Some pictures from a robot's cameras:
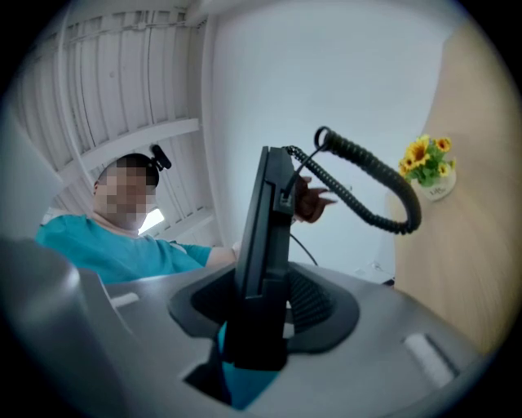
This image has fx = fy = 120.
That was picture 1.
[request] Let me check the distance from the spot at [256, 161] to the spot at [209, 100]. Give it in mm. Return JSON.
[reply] {"result_mm": 871}
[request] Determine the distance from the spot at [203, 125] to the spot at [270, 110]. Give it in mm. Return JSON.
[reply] {"result_mm": 821}
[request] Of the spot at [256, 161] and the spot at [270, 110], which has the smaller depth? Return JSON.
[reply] {"result": "spot at [270, 110]"}
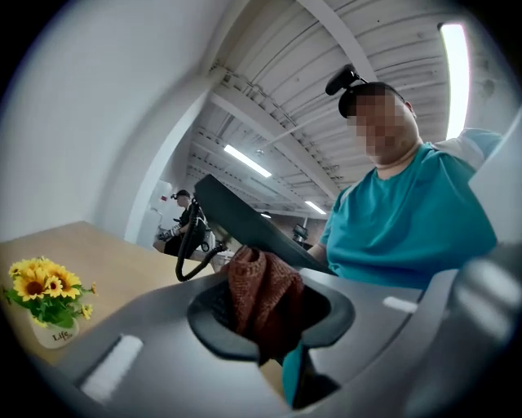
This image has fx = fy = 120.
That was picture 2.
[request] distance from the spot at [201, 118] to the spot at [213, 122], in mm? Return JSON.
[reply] {"result_mm": 308}
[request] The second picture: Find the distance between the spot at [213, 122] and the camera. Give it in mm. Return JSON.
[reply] {"result_mm": 2236}
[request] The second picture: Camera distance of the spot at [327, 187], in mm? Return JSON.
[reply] {"result_mm": 2829}
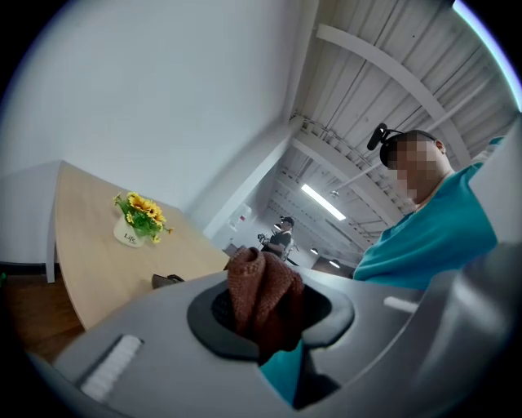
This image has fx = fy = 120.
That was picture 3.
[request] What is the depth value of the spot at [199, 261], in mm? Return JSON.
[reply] {"result_mm": 594}
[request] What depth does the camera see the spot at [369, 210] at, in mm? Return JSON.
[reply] {"result_mm": 2306}
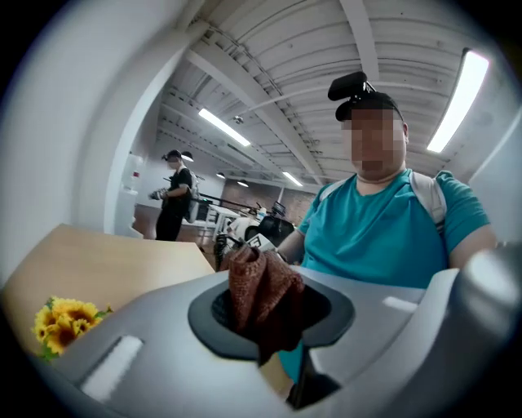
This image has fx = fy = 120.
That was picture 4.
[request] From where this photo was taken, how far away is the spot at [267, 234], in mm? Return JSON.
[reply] {"result_mm": 1076}
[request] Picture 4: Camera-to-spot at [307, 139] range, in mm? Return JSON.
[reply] {"result_mm": 2521}
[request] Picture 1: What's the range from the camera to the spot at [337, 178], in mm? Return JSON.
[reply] {"result_mm": 725}
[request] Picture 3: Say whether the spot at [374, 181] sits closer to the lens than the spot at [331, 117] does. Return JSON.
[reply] {"result": false}
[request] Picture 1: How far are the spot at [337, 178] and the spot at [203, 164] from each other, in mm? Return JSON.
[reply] {"result_mm": 1629}
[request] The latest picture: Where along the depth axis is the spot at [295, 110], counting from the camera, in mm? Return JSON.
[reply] {"result_mm": 1785}
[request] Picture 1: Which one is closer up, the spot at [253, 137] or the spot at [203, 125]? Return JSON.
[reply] {"result": "spot at [253, 137]"}
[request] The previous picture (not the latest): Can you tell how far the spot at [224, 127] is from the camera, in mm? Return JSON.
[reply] {"result_mm": 914}
